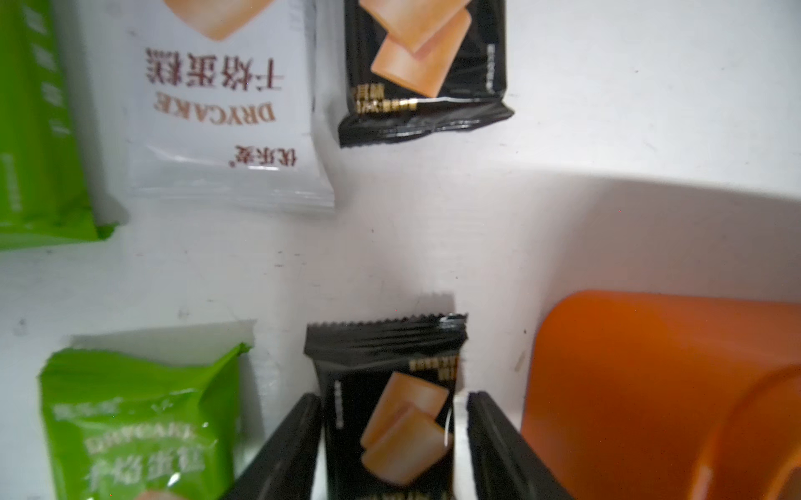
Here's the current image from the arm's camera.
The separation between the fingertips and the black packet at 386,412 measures 11 millimetres.
